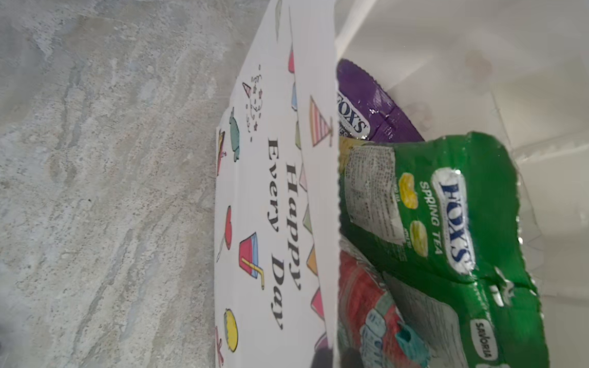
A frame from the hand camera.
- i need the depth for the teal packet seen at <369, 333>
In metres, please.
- Roughly 0.158 m
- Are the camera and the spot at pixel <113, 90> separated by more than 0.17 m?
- Yep
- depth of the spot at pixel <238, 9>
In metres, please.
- Roughly 0.382 m
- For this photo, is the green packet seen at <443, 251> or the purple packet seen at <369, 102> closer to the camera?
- The green packet
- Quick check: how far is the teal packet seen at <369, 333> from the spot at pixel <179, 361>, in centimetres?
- Roughly 21.6 cm
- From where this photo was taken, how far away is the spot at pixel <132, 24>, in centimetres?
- Roughly 35.2 cm
